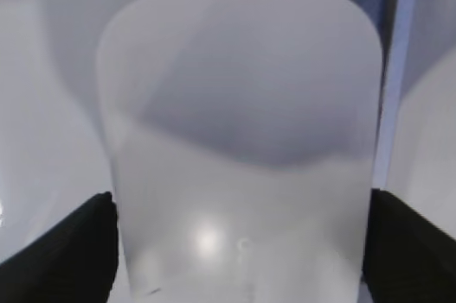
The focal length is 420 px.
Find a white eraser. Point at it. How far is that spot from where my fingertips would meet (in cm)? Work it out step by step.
Where the fingertips would meet: pixel (239, 218), depth ≈ 12.1 cm
White eraser: pixel (241, 136), depth ≈ 9.9 cm
Forward = object depth - fingertip depth = 9.9 - 12.1 = -2.2 cm
Right of the fingertips ≈ 0.1 cm
Down from the fingertips ≈ -2.4 cm
Distance = sqrt(forward^2 + right^2 + down^2) = sqrt((-2.2)^2 + 0.1^2 + (-2.4)^2) = 3.3 cm
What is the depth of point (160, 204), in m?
0.10
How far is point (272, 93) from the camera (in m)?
0.10
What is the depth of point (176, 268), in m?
0.11
